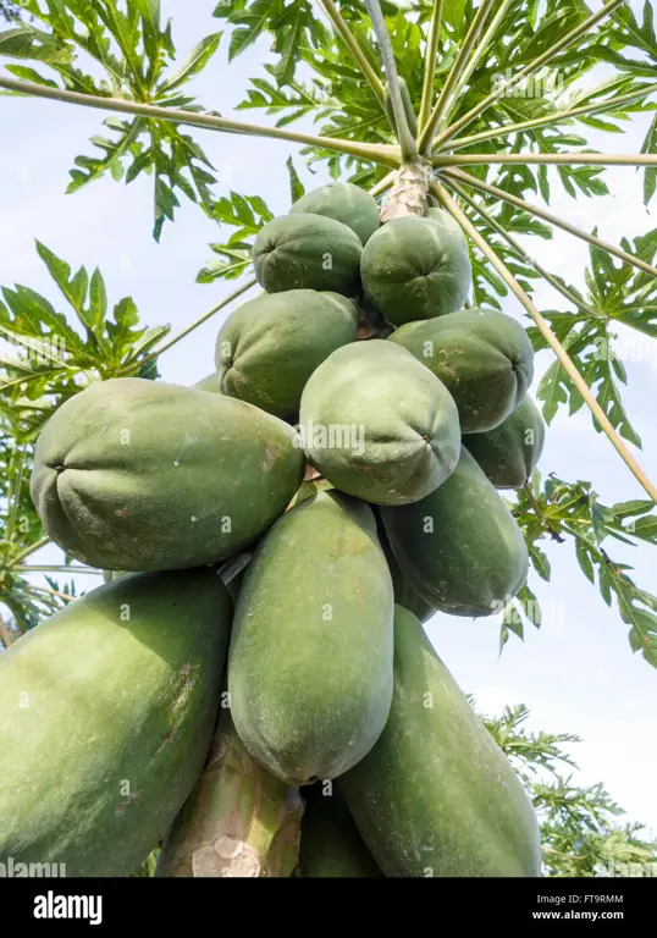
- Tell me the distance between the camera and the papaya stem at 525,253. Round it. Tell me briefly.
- About 2.0 m from the camera.
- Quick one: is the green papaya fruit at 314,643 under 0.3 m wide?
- yes
